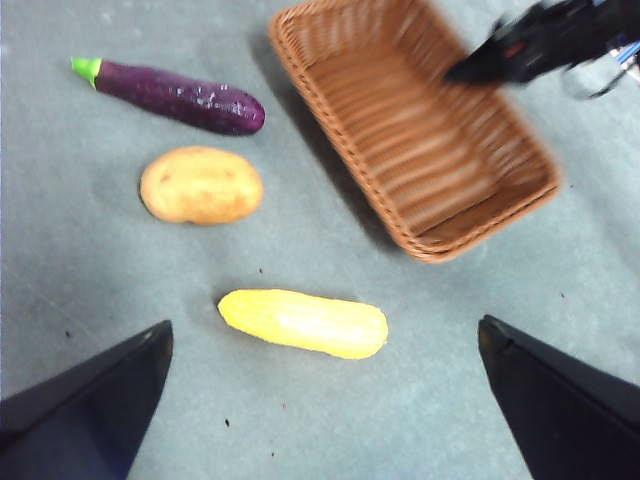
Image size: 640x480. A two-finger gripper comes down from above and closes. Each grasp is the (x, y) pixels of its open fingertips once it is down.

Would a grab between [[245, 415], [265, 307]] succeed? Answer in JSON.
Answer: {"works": false, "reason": "finger_hits_object"}

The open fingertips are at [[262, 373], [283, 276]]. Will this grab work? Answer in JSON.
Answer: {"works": true}

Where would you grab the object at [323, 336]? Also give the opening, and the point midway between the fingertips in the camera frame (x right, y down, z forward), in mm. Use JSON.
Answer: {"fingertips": [[304, 372], [308, 289]], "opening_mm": 69, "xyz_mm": [-17, 71, 364]}

